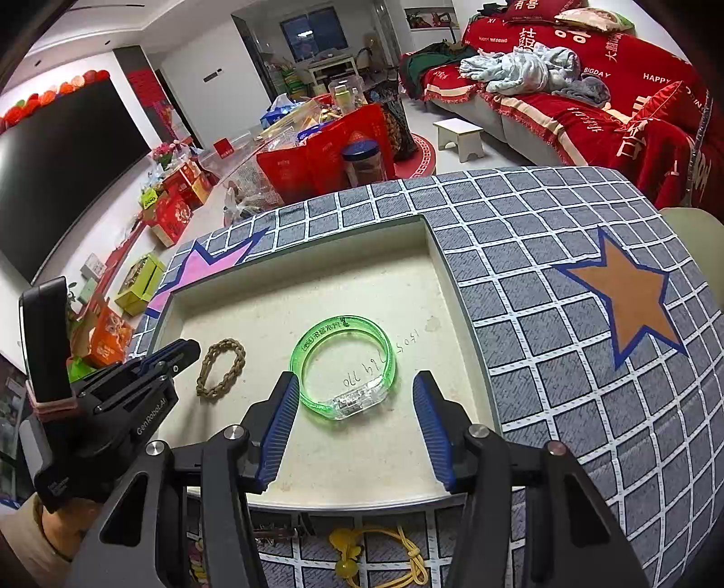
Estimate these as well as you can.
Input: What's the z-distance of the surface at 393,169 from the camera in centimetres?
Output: 70.6 centimetres, roughly.
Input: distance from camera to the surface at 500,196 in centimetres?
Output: It's about 27.0 centimetres away.
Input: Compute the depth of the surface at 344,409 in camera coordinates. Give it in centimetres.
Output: It's 17.0 centimetres away.
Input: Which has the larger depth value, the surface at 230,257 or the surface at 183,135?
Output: The farther one is the surface at 183,135.
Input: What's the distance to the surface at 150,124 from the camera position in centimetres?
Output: Close to 195.2 centimetres.
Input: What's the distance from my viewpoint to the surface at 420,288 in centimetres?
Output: 22.2 centimetres or so.
